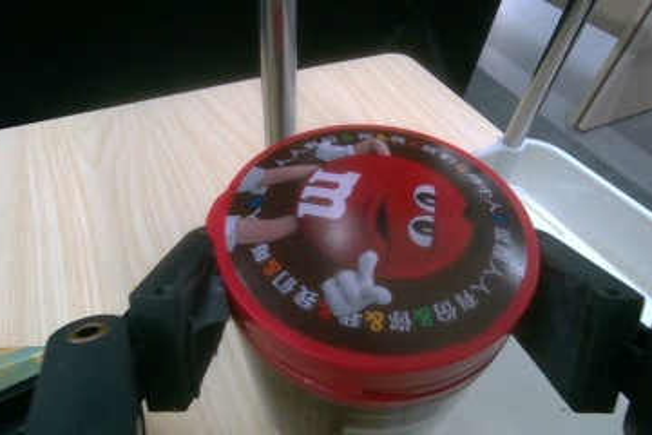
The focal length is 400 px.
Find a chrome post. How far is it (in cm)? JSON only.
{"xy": [276, 67], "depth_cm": 12.3}
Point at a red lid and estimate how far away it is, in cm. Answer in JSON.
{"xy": [377, 245], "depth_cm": 7.8}
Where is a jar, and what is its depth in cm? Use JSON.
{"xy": [373, 272], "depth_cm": 7.3}
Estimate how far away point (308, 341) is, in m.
0.065
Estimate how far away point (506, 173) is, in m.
0.263
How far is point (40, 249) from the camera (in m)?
0.269
